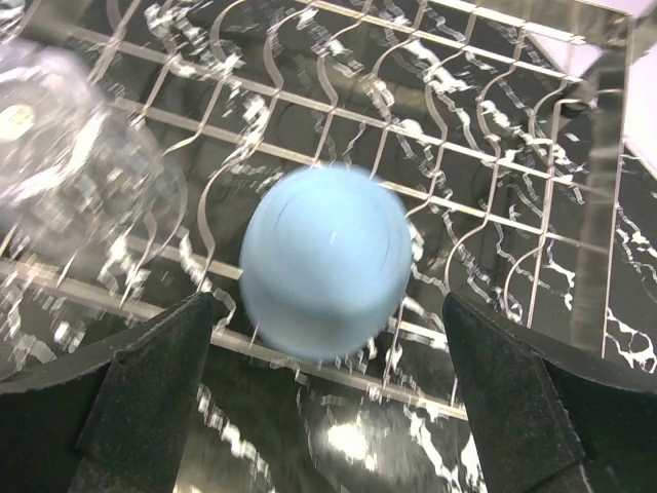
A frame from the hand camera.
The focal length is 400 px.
Do we move right or left to line up with the dish rack located at [576, 23]? Format: JSON
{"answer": "right"}
How much farther forward along the gripper's axis is the dish rack located at [576, 23] than the fingertips (millimeters)? Roughly is fine. Format: JSON
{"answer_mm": 234}
What's the distance to the small light-blue cup located at [326, 257] from the camera position (millimeters)? Roughly is fine. Format: JSON
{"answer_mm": 130}
